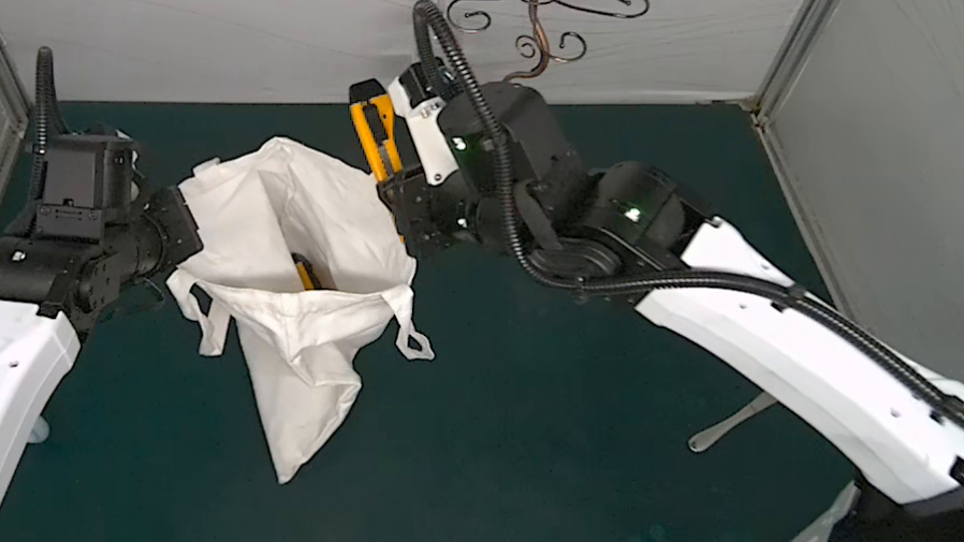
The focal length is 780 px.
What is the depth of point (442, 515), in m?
0.847
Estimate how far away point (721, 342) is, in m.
0.455
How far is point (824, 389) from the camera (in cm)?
43.4
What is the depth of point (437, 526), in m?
0.845
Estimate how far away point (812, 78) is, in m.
1.189
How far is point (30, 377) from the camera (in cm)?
48.4
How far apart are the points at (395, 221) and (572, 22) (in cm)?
40.5
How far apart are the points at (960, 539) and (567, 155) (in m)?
0.288
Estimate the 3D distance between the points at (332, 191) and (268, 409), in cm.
26.8
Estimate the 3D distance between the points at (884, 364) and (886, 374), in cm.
0.6
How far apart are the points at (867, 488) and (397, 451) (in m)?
0.527
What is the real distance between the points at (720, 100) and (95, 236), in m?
1.061
